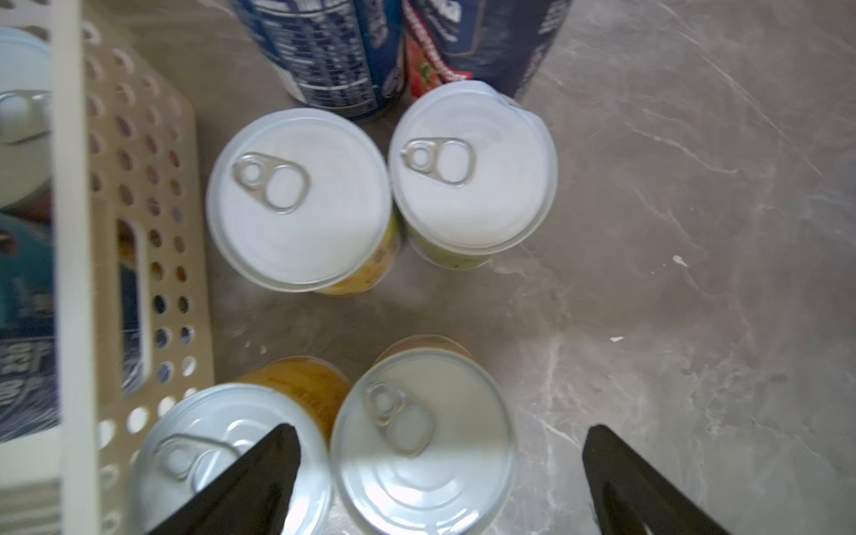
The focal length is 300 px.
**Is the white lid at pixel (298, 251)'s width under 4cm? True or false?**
False

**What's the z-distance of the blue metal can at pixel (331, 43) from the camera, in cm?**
13.7

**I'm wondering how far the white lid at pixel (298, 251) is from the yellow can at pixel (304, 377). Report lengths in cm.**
5.9

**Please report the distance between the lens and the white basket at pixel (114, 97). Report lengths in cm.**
12.3

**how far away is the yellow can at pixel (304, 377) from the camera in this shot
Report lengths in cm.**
14.5

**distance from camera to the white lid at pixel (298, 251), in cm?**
12.8

